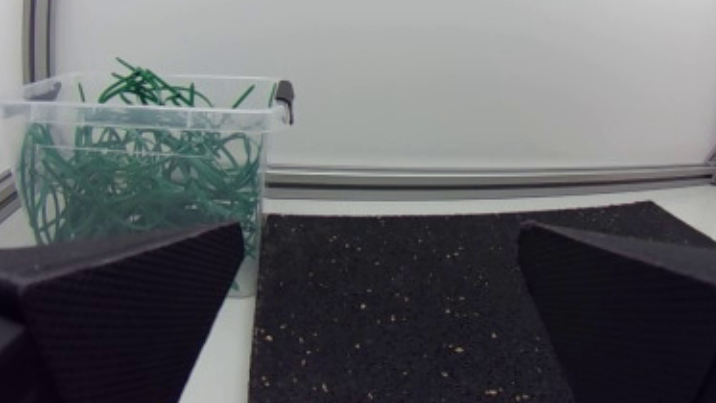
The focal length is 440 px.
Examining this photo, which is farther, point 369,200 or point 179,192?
point 369,200

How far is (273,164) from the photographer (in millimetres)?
633

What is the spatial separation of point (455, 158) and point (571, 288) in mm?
612

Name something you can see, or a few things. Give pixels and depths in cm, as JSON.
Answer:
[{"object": "bin", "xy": [148, 169], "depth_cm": 31.9}]

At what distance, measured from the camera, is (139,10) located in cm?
52.4

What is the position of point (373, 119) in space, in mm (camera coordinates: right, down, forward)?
(22, -120, 634)

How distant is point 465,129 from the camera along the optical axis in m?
0.659

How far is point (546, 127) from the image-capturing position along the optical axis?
0.677m

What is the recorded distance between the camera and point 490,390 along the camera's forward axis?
11.01 inches

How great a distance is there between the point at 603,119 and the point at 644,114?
0.354ft

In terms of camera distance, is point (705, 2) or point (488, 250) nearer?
point (488, 250)

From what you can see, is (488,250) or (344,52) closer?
(488,250)

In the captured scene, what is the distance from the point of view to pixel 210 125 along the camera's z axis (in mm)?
298

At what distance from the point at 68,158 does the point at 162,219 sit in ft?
0.322

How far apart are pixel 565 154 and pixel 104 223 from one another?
2.287 ft

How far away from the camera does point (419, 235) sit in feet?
1.652

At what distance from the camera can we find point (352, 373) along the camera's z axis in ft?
0.970

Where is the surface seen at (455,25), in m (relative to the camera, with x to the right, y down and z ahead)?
(0.145, -0.256, 0.591)
